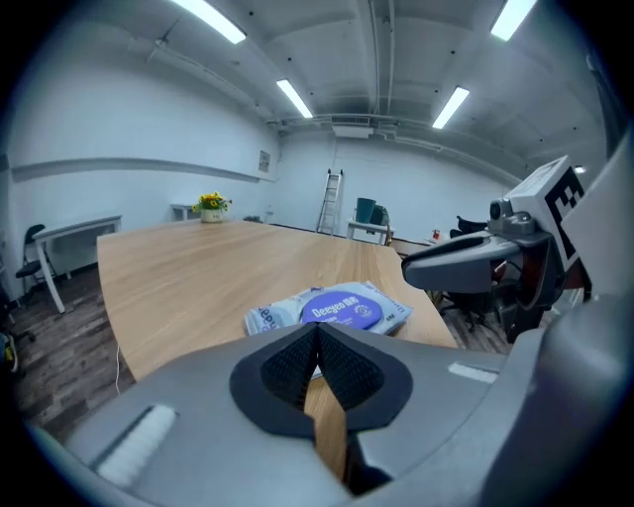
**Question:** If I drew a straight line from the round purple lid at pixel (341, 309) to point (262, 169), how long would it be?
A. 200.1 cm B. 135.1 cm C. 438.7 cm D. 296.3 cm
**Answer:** C

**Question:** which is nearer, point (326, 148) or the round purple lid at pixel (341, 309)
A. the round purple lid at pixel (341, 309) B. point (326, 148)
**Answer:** A

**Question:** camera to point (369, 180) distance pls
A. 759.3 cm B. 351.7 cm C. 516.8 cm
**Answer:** B

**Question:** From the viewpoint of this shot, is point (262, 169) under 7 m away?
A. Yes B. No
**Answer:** A

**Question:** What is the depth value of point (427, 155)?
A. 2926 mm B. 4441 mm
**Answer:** A

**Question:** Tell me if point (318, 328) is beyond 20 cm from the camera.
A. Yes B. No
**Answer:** B

